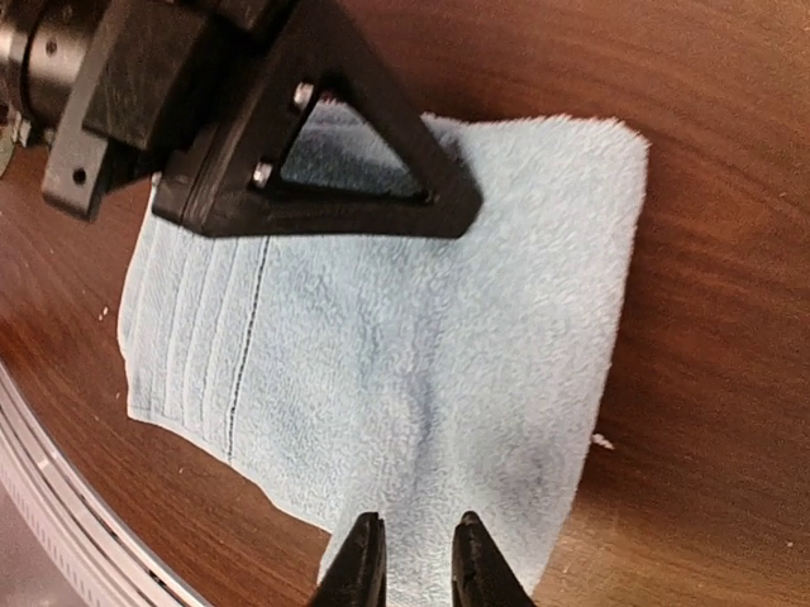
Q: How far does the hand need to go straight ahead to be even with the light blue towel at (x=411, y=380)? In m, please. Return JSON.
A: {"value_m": 0.052}
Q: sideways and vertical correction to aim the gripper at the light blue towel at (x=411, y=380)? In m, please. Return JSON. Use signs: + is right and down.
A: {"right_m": -0.002, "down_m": -0.009}
